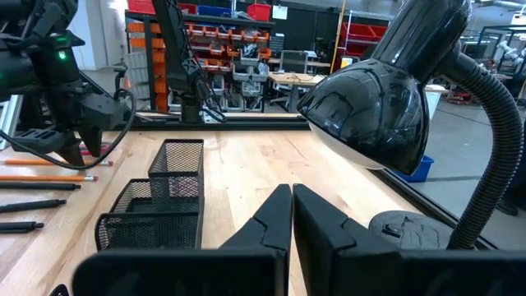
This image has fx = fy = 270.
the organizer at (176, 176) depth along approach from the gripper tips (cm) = 17.0
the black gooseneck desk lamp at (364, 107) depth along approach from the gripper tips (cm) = 12.7
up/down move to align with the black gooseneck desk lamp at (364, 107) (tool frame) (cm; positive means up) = 1.0
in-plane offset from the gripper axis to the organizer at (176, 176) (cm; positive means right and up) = [-10.9, -7.7]
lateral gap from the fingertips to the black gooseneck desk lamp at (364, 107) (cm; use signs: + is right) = 7.4
